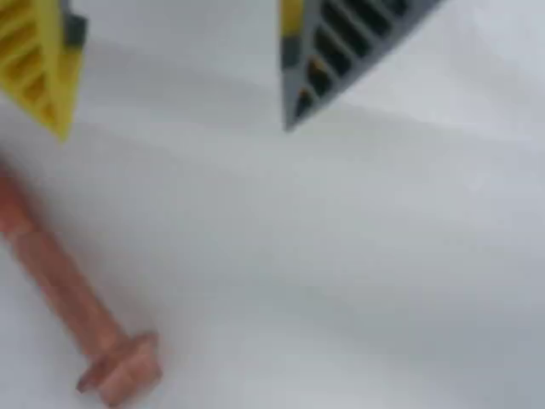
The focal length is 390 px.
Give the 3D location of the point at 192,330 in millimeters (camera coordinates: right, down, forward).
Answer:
(-32, 58, 173)

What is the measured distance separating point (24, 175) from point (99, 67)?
5.8 centimetres

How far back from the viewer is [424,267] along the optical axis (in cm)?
19.1

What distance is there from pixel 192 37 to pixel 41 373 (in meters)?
0.16

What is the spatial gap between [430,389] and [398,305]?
4.2 centimetres

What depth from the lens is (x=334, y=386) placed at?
7.07 inches

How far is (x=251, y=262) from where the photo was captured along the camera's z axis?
0.18m

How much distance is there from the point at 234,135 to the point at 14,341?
129mm

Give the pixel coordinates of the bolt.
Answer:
(60,281)

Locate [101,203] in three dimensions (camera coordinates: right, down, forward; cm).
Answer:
(-7.1, 0.2, 17.2)

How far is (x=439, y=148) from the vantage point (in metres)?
0.20

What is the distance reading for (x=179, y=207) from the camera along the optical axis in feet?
0.58

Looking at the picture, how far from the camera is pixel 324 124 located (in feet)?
0.62

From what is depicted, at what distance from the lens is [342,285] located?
184 millimetres

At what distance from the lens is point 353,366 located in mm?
182
